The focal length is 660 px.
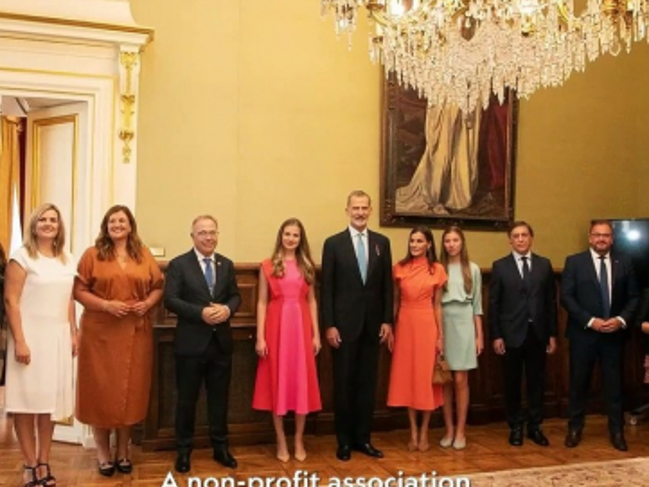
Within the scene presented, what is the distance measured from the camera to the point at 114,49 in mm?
4274

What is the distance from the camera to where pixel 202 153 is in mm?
4481

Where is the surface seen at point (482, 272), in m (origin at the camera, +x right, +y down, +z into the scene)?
(1.18, 0.21, 4.95)

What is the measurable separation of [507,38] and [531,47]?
123 millimetres

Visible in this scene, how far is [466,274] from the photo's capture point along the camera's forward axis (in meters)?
4.22

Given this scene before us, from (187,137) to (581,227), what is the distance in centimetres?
324

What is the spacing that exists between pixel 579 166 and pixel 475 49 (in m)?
2.63

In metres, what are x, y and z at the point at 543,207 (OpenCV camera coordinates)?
(1.77, -0.29, 5.35)

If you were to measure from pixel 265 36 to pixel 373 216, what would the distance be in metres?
1.50

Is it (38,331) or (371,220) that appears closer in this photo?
(38,331)

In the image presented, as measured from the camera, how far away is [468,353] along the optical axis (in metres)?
4.15

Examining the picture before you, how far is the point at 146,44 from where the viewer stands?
14.1 feet

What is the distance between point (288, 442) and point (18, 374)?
5.81 feet

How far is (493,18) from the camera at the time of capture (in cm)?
297

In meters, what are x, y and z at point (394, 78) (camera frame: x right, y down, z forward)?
(0.51, -1.21, 4.83)

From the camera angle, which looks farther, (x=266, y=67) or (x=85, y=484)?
(x=266, y=67)

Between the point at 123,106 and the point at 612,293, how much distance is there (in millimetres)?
3369

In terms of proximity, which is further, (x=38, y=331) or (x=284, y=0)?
(x=284, y=0)

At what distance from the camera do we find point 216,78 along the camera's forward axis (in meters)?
4.53

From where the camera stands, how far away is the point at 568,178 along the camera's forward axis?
543 cm

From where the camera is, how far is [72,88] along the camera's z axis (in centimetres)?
420
